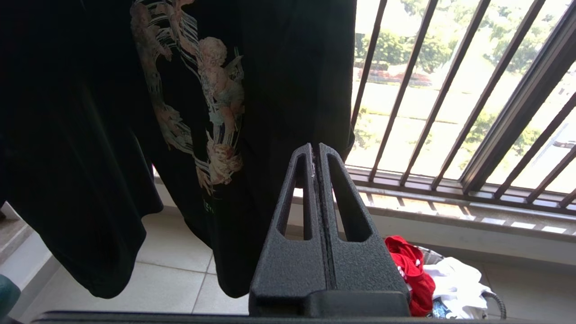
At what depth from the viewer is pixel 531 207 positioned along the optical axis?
1.151 meters

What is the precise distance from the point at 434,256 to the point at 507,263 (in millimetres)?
639

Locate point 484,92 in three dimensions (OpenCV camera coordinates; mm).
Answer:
(618, -230, 910)

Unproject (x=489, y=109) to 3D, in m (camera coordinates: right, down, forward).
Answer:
(0.681, -0.189, 0.978)

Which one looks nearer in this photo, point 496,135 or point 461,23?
point 461,23

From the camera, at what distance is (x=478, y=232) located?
1.179 metres

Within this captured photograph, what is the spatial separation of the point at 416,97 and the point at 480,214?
1.899 ft

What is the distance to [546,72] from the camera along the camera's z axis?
84.7 cm

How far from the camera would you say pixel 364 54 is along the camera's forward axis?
0.881 meters

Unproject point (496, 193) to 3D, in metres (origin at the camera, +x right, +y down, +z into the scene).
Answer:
(0.825, 0.112, 1.147)

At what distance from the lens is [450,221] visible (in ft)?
3.759

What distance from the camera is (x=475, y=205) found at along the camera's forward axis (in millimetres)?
1184

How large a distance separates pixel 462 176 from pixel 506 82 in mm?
434

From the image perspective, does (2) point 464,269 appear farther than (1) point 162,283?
No

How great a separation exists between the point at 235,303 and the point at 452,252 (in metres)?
0.970

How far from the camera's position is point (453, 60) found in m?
0.856

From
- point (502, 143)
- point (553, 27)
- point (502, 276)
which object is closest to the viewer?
point (553, 27)

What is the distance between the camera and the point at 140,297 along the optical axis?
112.4cm

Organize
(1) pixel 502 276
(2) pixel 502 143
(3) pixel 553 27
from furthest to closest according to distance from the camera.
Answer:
1. (1) pixel 502 276
2. (2) pixel 502 143
3. (3) pixel 553 27

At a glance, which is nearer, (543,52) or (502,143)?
(543,52)

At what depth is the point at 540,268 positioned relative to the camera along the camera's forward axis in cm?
128.9

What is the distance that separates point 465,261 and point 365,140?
767 mm

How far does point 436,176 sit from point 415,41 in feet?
1.786
